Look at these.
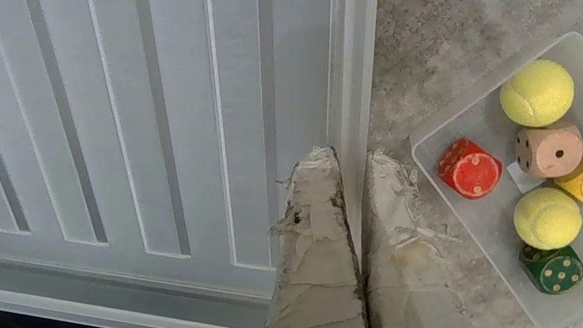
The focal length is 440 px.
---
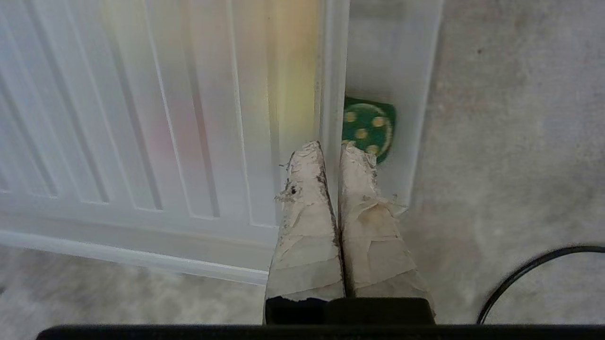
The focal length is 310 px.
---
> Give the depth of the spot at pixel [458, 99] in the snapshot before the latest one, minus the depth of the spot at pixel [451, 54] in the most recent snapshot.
7.0 inches.
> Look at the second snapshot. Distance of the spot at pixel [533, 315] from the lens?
Approximately 12.8 inches.
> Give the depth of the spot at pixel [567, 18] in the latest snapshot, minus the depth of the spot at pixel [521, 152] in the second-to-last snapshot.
-7.5 inches.
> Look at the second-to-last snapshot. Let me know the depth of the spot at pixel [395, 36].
Approximately 17.9 inches.
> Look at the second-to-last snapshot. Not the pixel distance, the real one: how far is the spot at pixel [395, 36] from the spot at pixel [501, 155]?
Approximately 6.8 inches.
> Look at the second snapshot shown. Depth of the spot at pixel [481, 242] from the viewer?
Approximately 12.2 inches.
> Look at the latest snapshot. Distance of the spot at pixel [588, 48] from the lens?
Approximately 10.4 inches.
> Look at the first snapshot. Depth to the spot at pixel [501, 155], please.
Approximately 18.7 inches.
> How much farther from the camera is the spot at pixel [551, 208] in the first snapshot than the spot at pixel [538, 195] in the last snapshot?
5.5 inches.
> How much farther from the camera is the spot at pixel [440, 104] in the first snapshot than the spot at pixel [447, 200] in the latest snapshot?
6.5 inches.
